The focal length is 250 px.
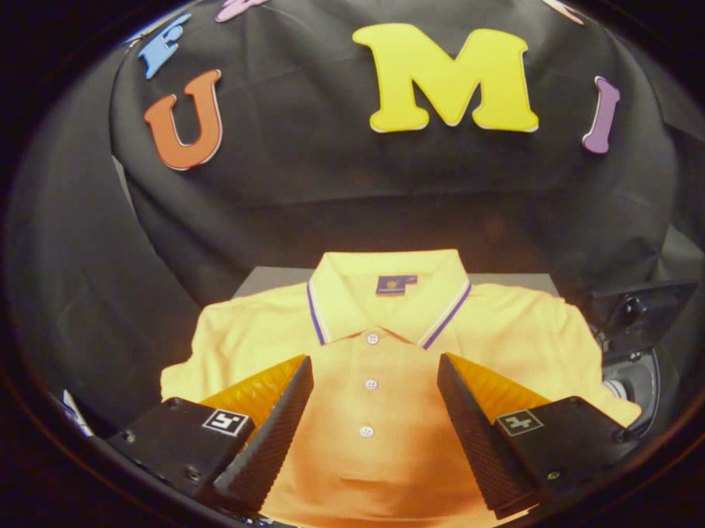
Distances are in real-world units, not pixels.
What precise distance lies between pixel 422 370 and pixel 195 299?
985 millimetres

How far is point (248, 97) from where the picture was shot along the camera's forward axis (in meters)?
0.401

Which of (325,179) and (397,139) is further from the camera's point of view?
(325,179)

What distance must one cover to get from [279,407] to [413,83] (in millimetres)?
554

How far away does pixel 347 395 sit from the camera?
15.3 centimetres

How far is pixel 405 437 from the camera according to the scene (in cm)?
12.0

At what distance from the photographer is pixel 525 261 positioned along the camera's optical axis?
2.139 feet

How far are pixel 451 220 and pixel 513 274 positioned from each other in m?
0.380

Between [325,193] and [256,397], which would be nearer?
[256,397]

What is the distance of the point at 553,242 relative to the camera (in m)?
0.585

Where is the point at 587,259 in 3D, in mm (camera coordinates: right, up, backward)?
(824, 16, -593)

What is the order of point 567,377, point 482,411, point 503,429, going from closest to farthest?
point 503,429 → point 482,411 → point 567,377

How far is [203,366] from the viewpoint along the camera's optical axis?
0.162 metres

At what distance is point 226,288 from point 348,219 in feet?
1.809

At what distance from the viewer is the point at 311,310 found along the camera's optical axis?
0.759 ft

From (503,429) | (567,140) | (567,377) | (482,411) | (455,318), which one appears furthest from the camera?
(567,140)

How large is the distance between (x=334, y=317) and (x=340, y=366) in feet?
0.183

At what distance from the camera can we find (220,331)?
0.202 m

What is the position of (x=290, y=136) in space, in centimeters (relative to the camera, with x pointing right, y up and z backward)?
(-14.4, 31.4, -47.0)

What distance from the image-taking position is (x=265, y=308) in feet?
0.785

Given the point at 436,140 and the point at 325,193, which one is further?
the point at 325,193

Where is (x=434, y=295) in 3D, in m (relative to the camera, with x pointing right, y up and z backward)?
(0.076, -0.035, -0.226)

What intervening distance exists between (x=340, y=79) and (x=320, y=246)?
1.578 feet
